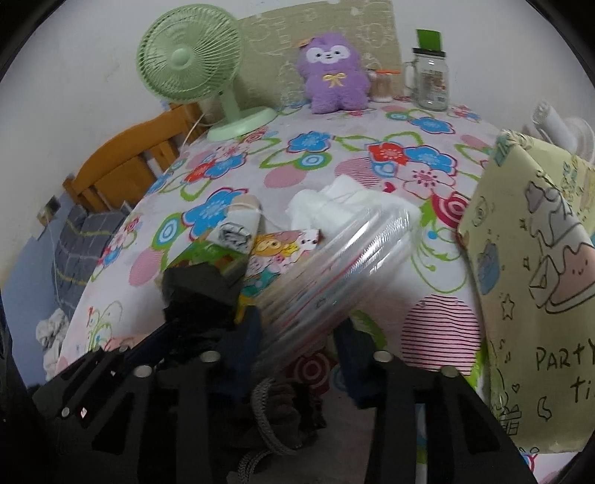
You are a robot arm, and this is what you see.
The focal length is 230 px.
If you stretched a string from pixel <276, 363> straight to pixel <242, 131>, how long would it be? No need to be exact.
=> Roughly 18 in.
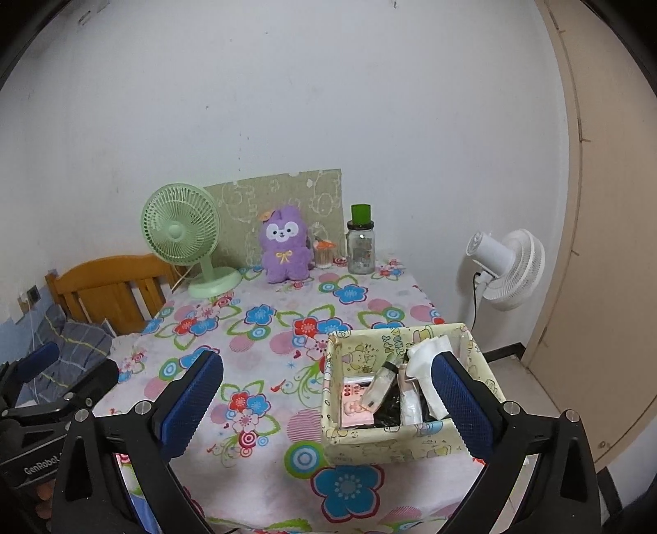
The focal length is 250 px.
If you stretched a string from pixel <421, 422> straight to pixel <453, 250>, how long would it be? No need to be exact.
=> Roughly 29 in.
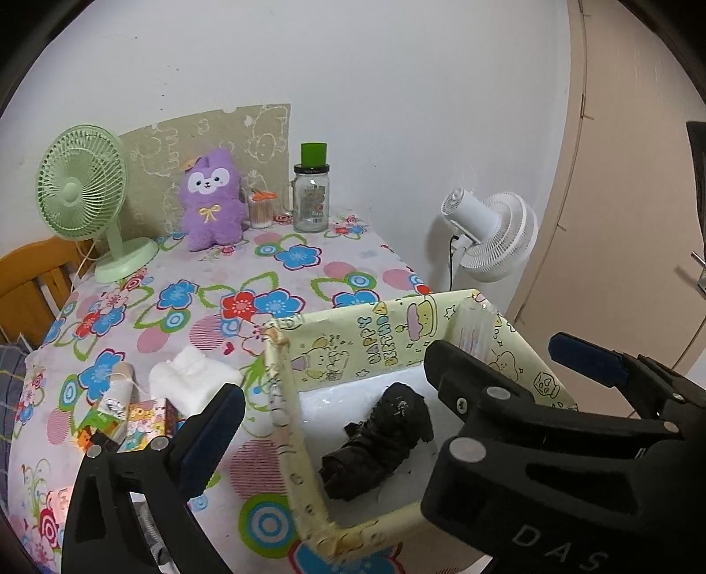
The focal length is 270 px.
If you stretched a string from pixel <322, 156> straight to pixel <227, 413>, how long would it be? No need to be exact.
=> Roughly 20 in.
